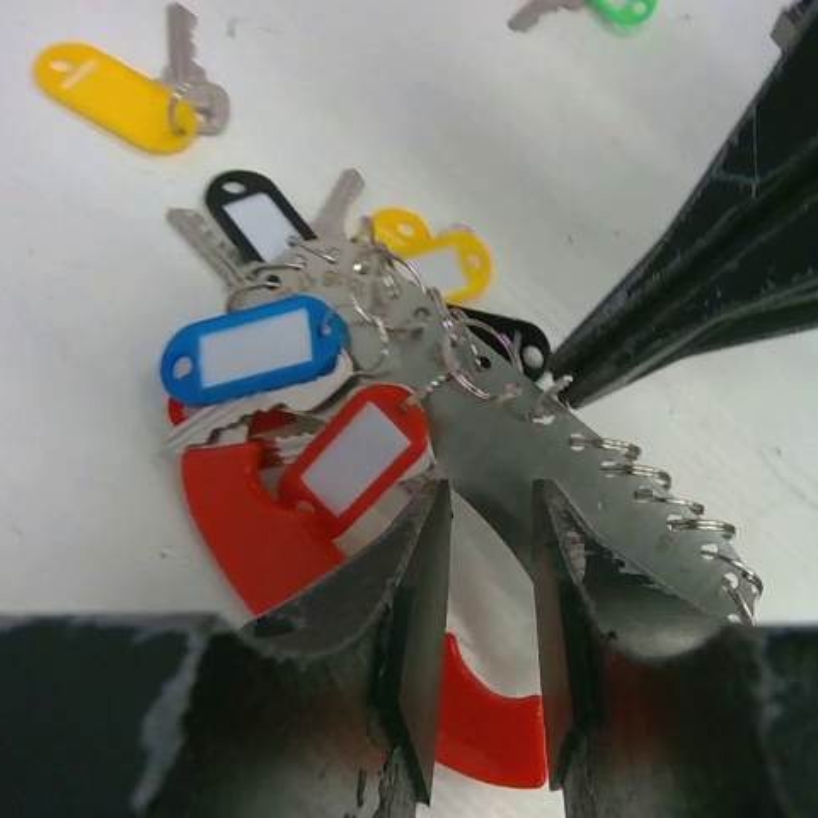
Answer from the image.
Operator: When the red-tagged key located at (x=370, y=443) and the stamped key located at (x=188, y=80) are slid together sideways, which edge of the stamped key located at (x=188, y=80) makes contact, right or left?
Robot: right
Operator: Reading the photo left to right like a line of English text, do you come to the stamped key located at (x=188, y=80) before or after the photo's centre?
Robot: before
